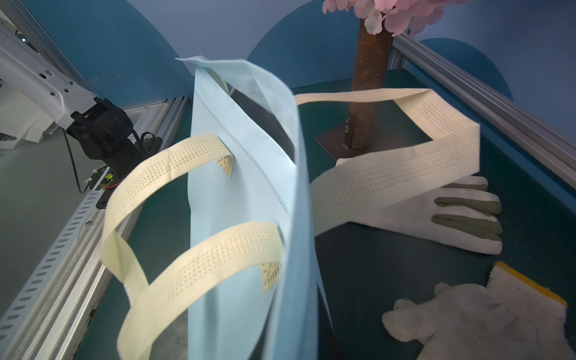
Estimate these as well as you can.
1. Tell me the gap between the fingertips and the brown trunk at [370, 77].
32.6 centimetres.
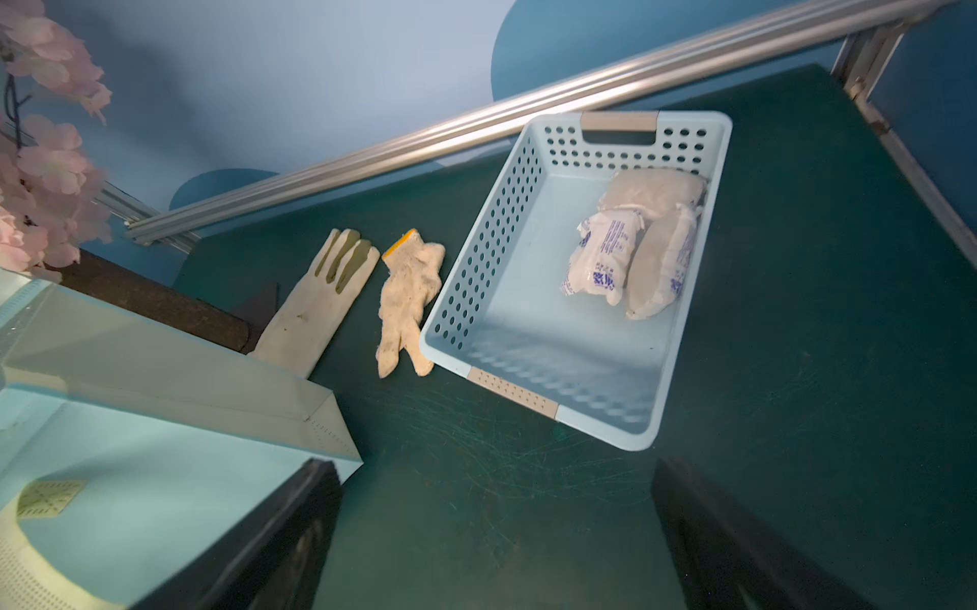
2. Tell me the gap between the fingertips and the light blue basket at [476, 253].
30.0 centimetres.
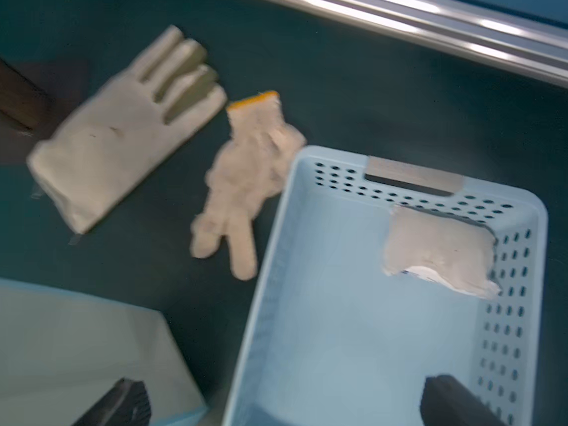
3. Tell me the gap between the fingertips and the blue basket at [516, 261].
28.7 centimetres.
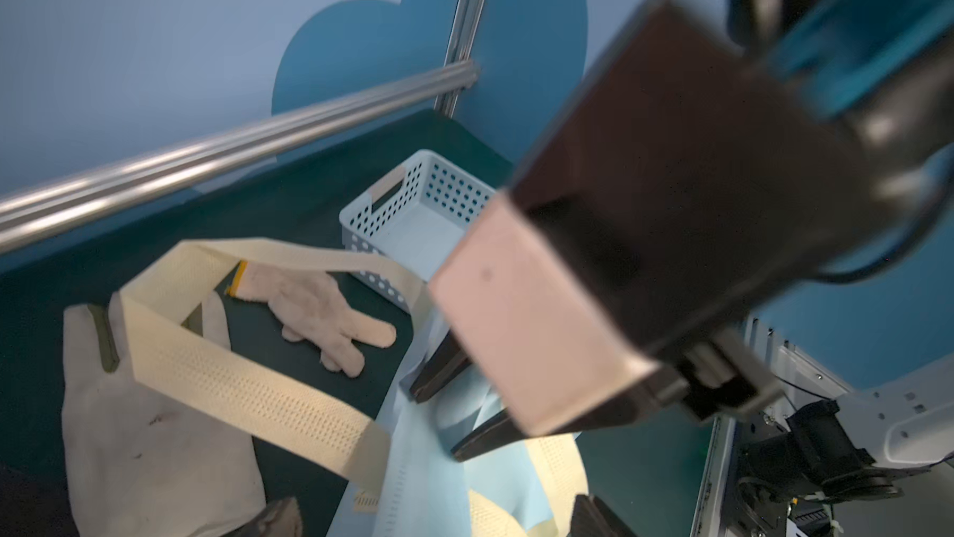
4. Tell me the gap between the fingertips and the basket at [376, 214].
42.1 centimetres.
